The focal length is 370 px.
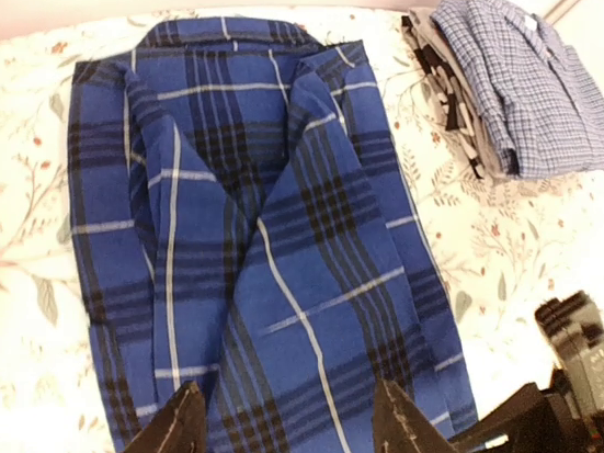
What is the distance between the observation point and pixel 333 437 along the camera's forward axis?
0.22 meters

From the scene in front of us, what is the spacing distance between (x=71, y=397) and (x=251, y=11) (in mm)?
377

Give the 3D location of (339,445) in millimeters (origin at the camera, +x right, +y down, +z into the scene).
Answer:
(26, 145, 219)

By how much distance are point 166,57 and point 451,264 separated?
304mm

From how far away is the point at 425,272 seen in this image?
0.947ft

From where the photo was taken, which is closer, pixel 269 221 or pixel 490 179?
pixel 269 221

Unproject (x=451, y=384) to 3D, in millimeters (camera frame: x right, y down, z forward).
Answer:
(121, 128, 269)

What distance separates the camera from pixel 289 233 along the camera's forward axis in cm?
25.6

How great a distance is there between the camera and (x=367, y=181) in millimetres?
274

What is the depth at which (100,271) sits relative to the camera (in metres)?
0.21

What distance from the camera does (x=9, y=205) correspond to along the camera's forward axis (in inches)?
8.39

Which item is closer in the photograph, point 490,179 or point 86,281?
point 86,281

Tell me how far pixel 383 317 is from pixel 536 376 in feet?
0.71

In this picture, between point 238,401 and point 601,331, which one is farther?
point 238,401

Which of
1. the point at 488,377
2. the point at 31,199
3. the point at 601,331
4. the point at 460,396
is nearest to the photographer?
the point at 601,331

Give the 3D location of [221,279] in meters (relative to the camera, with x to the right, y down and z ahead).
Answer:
(-0.051, 0.034, 0.236)

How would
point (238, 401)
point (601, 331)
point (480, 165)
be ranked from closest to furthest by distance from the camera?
point (601, 331)
point (238, 401)
point (480, 165)

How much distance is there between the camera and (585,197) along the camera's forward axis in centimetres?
44.1

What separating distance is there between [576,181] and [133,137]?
0.56 m

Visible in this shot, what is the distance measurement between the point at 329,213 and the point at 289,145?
0.196 ft

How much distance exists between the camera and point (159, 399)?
202mm

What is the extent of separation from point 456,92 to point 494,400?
0.993 ft

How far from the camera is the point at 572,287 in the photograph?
373 mm
